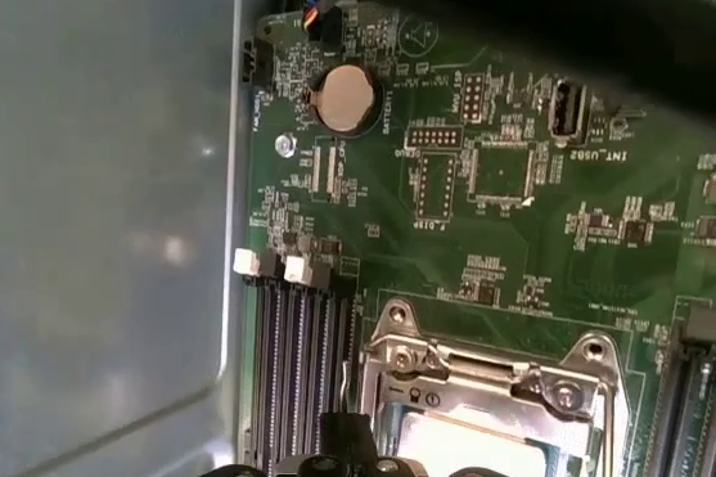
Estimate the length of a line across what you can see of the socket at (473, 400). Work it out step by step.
Real size: about 7.5 cm
Opposite edges: (361, 381), (626, 426)
Apparent size = sqrt((626 - 361)^2 + (426 - 381)^2) = 269 px
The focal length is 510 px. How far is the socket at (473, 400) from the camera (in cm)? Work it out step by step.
Depth = focal length * real size / apparent size = 510 * 7.5 / 269 = 14.2 cm
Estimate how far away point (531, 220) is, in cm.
13.9
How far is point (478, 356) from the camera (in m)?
0.146
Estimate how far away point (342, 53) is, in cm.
16.1
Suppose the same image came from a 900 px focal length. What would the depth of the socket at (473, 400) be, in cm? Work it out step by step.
Depth = focal length * real size / apparent size = 900 * 7.5 / 269 = 25.1 cm
